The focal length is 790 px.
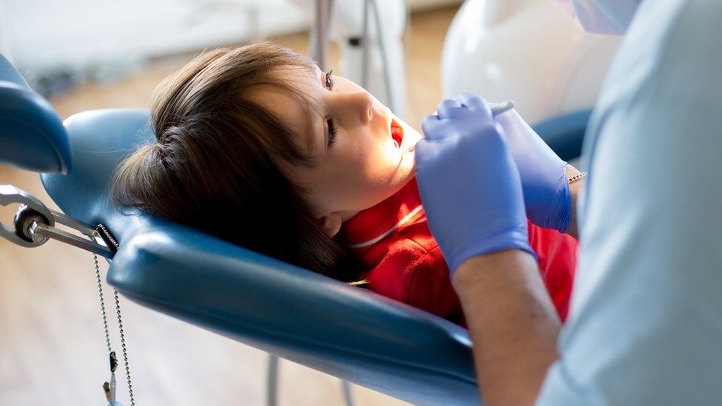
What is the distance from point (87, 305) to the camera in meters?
2.23

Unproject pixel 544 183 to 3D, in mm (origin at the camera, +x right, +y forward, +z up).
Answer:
(244, 1061, 27)

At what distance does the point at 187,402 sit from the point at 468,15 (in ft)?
3.62

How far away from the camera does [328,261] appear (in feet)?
3.62

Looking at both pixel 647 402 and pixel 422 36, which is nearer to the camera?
pixel 647 402

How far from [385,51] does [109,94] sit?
1.80 m

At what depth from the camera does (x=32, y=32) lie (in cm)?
336

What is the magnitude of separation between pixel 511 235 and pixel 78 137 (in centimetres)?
67

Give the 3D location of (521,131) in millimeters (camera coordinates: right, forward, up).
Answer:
(218, 1076, 97)

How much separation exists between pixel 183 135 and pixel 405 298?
1.18ft

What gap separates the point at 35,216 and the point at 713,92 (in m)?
0.76

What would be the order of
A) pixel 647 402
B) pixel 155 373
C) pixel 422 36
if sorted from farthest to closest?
1. pixel 422 36
2. pixel 155 373
3. pixel 647 402

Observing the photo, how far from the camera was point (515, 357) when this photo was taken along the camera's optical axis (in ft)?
2.41

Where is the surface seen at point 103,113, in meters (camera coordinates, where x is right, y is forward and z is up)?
(-0.39, 1.21, 0.14)

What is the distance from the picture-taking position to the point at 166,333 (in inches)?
84.0

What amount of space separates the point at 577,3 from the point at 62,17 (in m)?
2.90

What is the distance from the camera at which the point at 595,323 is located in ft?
2.04

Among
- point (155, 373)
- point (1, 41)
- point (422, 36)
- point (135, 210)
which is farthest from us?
point (422, 36)

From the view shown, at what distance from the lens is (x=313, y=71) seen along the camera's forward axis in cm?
108

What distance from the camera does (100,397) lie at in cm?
193

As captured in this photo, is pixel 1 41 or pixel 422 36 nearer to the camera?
pixel 1 41

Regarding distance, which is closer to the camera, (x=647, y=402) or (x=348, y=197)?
(x=647, y=402)

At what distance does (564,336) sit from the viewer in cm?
65
